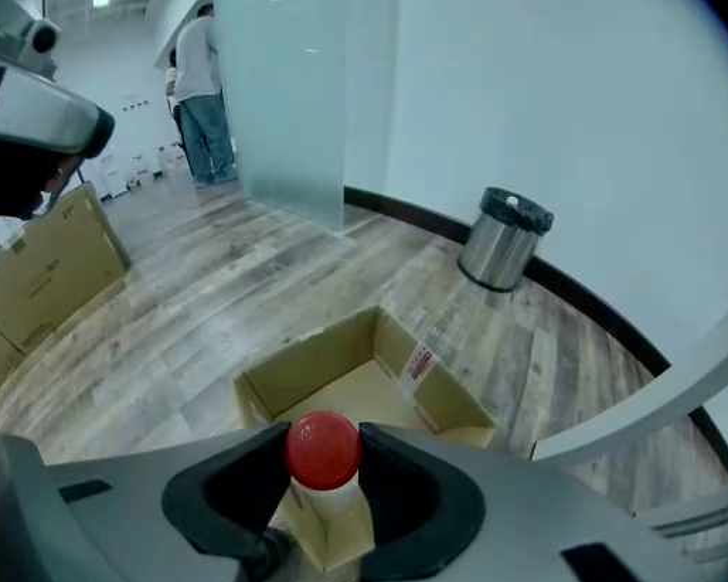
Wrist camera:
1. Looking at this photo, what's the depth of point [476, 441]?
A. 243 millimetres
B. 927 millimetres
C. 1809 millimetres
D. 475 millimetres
A
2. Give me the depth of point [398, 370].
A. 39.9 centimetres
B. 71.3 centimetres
A
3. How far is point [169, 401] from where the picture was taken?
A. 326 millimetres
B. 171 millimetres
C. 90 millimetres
A
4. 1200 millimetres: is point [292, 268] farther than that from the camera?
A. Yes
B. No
B
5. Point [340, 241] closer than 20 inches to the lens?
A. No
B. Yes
A
